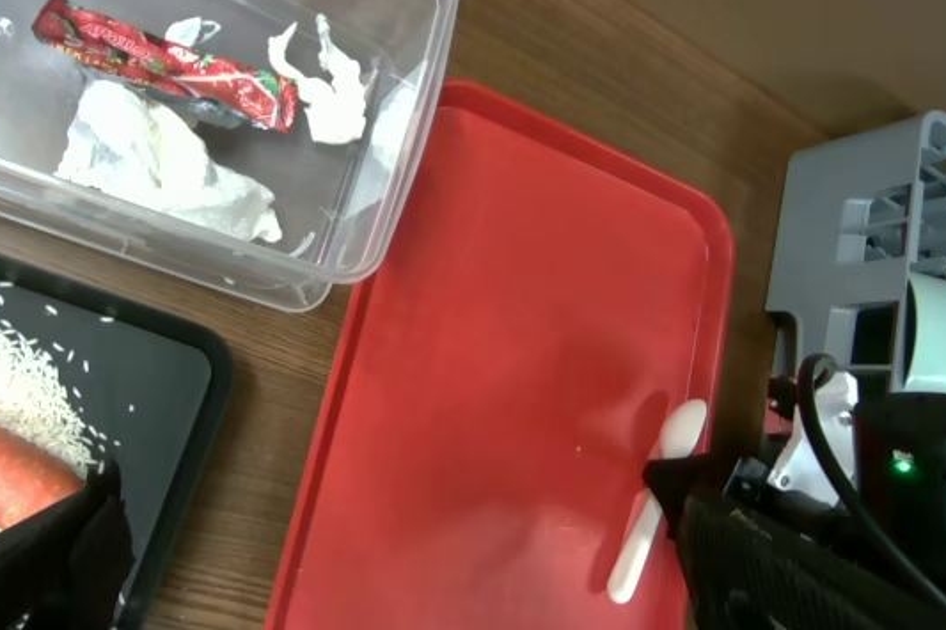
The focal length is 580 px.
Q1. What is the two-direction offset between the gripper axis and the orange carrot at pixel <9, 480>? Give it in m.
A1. 0.185 m left, 0.117 m down

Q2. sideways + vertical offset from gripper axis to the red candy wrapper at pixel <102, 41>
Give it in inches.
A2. 6.2 in left, 2.7 in up

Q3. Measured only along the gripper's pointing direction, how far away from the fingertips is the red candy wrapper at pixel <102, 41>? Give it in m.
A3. 0.258 m

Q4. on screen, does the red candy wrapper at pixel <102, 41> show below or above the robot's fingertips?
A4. above

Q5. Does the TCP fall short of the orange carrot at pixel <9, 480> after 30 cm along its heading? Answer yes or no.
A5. no

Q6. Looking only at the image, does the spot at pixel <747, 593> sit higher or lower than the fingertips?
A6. lower

